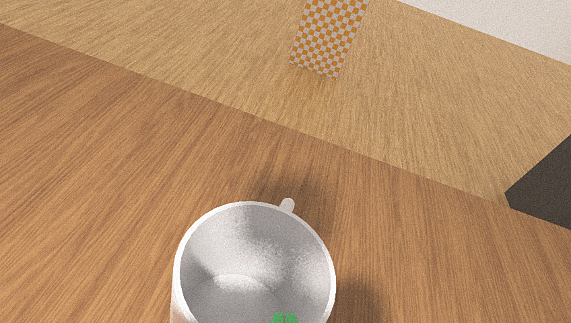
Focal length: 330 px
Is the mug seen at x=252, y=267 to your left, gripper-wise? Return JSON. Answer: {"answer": true}
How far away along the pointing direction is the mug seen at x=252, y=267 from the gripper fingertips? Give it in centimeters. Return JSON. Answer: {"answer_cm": 12.0}
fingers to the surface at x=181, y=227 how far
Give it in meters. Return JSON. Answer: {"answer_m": 0.178}
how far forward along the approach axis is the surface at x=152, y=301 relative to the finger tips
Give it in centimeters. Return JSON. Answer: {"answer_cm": 10.0}
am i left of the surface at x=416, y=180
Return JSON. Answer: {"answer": true}
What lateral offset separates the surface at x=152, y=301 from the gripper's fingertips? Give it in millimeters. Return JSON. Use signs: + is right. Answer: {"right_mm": -98}
